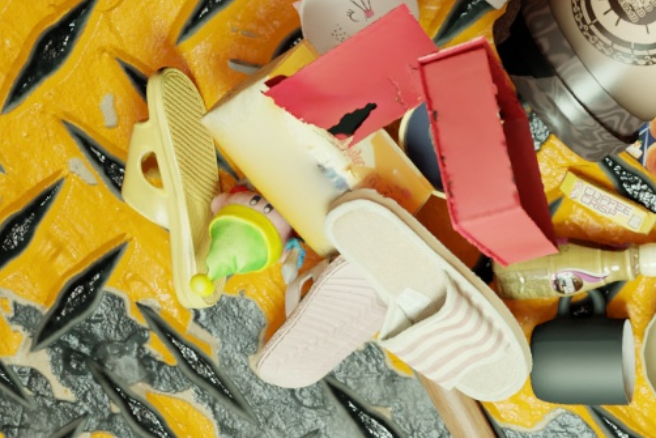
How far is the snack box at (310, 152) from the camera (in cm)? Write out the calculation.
Opposite edges: (274, 61), (412, 211)
True size ~ 19.9 cm
Apparent size = sqrt((412 - 274)**2 + (211 - 61)**2) = 204 px
Focal length ~ 1200 px
Distance = focal length * true size / apparent size = 1200 * 19.9 / 204 = 117.1 cm
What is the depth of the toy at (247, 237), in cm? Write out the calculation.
Opposite edges: (215, 196), (214, 291)
True size ~ 9.7 cm
Apparent size = sqrt((215 - 214)**2 + (291 - 196)**2) = 95 px
Distance = focal length * true size / apparent size = 1200 * 9.7 / 95 = 122.5 cm
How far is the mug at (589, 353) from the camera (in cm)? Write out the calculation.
Opposite edges: (532, 358), (635, 358)
True size ~ 10.3 cm
Apparent size = 635 - 532 = 103 px
Distance = focal length * true size / apparent size = 1200 * 10.3 / 103 = 120.0 cm
